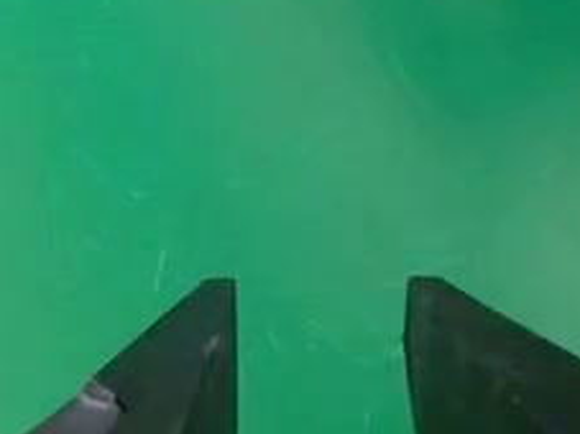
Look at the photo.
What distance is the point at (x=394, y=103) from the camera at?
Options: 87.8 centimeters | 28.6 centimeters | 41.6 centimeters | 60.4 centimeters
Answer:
28.6 centimeters
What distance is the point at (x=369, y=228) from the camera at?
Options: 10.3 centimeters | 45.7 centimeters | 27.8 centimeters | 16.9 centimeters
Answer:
27.8 centimeters
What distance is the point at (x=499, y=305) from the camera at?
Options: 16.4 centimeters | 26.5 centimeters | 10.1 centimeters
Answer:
26.5 centimeters
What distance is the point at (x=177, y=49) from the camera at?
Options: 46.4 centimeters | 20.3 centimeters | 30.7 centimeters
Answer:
30.7 centimeters
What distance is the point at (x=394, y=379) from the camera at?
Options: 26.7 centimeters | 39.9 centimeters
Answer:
26.7 centimeters
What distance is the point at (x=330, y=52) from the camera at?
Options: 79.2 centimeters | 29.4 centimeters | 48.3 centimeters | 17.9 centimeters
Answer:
29.4 centimeters
